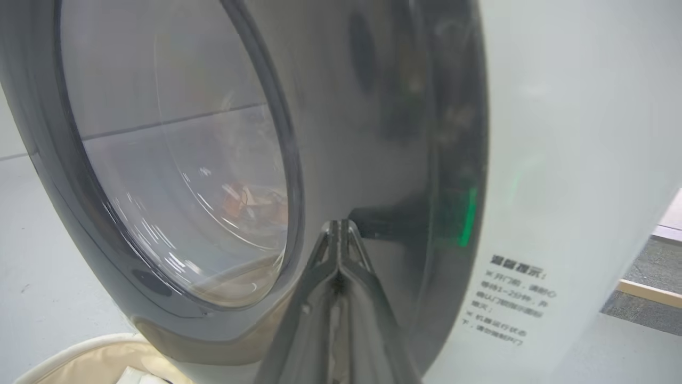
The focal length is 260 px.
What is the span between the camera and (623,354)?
0.60 metres

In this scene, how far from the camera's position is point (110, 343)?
36.9 centimetres

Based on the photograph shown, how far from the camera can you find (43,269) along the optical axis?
680mm

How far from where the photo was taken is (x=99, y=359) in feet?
1.20
